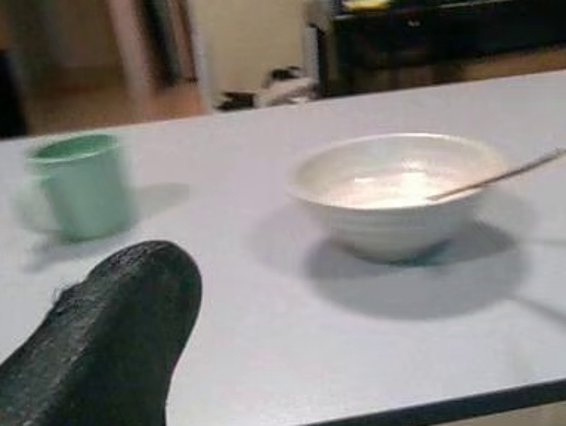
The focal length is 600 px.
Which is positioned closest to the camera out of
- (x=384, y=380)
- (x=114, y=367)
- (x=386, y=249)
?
(x=114, y=367)

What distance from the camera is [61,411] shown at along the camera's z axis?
0.062 meters

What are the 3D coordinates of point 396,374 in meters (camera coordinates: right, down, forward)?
(0.062, 0.088, 0.320)

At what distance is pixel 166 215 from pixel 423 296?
270 millimetres

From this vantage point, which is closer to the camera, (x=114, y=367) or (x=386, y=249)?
(x=114, y=367)

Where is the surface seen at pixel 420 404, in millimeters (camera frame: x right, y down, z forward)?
(69, 97, 297)

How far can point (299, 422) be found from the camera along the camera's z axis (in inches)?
11.82

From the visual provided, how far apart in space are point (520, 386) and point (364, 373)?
0.269 ft

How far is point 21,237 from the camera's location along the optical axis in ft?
1.822

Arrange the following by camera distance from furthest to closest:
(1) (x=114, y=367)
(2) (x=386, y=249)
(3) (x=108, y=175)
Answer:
(3) (x=108, y=175), (2) (x=386, y=249), (1) (x=114, y=367)

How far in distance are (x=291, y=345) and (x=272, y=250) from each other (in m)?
0.121

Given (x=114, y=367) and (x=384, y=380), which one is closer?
(x=114, y=367)

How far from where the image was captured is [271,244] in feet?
1.563

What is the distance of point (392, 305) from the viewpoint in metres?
0.379

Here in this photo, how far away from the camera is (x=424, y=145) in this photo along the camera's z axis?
483mm

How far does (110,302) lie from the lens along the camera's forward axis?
0.251ft

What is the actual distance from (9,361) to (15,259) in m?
0.484

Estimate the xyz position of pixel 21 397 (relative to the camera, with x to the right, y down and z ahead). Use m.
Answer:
(-0.026, 0.018, 0.062)

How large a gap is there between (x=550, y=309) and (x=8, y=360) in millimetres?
344

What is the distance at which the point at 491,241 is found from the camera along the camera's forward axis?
0.436 m

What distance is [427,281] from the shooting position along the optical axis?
39.9 centimetres

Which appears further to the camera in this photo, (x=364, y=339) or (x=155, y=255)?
(x=364, y=339)

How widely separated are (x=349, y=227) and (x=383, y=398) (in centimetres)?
12.3
